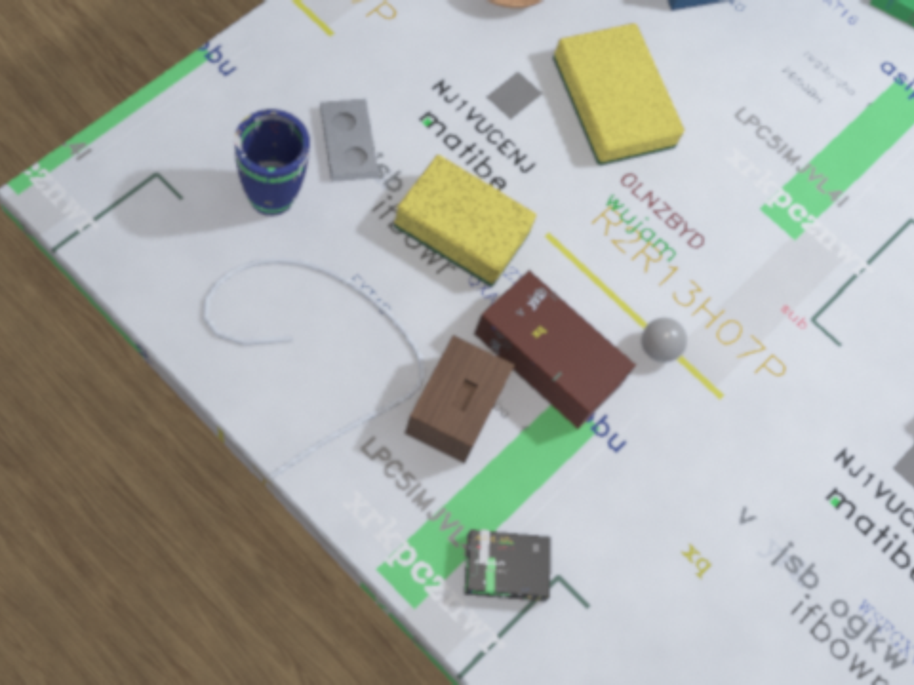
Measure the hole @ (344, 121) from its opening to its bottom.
0.005 metres.
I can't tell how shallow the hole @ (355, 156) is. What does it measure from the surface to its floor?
0.005 metres.
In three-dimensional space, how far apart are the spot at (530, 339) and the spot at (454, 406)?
0.071 metres.
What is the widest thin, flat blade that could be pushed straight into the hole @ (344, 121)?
0.017 metres.
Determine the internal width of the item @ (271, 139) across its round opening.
0.042 metres.
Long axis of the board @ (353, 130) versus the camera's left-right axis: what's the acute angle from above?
80°.
